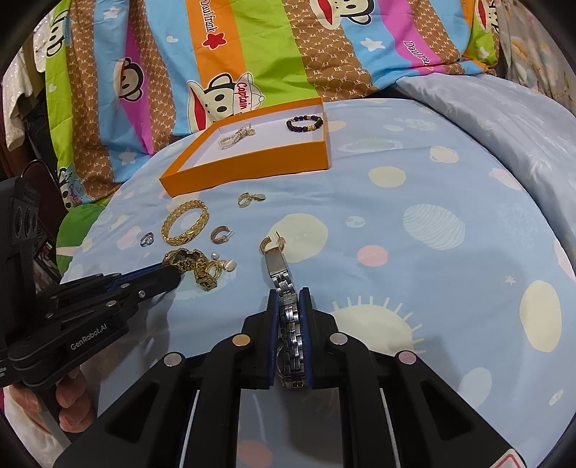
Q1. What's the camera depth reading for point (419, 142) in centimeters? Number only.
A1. 21.6

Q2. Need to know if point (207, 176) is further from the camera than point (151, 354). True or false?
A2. true

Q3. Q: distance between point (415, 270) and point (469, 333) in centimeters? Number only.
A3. 5.3

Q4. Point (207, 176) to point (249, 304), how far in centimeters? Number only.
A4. 16.4

